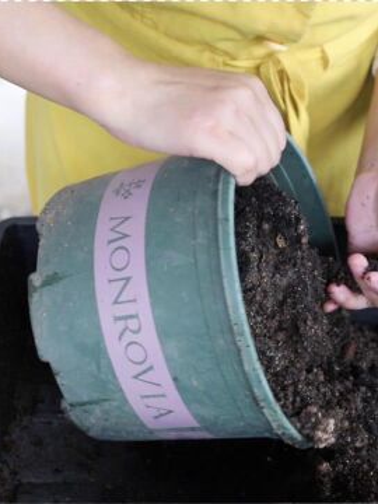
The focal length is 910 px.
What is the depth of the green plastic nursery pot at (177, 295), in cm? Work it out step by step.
Edge pixels: (36, 253), (335, 251)
True span: about 27.4 cm
Apparent span = sqrt((335 - 36)^2 + (253 - 251)^2) = 299 px
Distance from the camera = focal length * true span / apparent span = 910 * 27.4 / 299 = 83.4 cm
